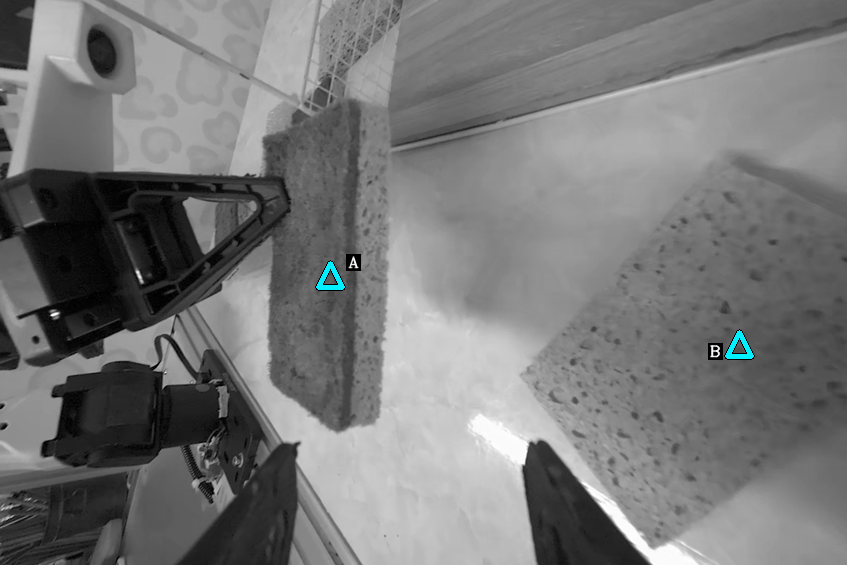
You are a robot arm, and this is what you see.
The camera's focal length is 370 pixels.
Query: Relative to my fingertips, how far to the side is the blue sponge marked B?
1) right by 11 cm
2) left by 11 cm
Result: 1)
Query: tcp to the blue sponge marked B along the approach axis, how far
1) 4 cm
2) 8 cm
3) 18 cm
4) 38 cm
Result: 1)
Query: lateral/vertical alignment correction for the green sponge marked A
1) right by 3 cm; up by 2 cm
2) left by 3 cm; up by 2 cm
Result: 2)
